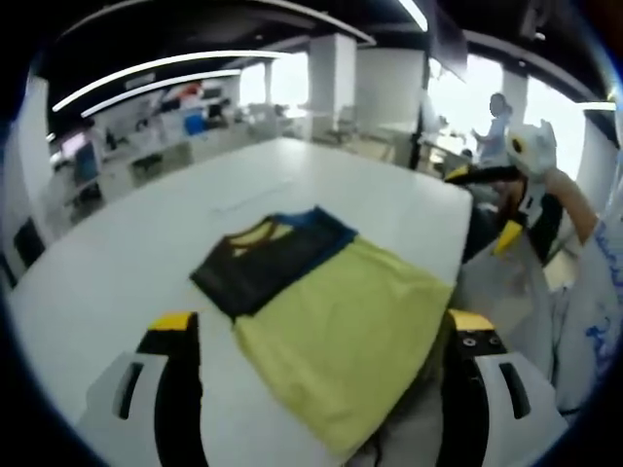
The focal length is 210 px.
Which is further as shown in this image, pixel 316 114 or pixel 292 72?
pixel 292 72

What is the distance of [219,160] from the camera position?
0.941 metres

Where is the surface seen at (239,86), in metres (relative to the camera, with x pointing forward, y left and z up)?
(4.288, 2.126, 3.808)

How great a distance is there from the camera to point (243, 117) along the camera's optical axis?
2.367m

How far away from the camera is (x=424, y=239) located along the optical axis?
454 mm

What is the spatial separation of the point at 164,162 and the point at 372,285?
15.396 feet

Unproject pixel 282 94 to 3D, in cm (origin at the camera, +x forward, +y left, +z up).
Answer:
(434.7, 91.7, 333.4)

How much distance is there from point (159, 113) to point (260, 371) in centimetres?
593.2

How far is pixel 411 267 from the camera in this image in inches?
14.78

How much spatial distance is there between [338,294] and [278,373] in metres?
0.162

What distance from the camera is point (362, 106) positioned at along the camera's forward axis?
4116 millimetres

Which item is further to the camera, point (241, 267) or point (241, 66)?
point (241, 66)

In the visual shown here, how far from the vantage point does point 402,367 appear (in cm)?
22.2

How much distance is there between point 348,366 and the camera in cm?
23.0

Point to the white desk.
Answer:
(116, 263)

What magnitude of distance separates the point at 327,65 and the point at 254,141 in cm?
270.8

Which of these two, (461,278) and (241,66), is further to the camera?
(241,66)

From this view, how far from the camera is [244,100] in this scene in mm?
4472
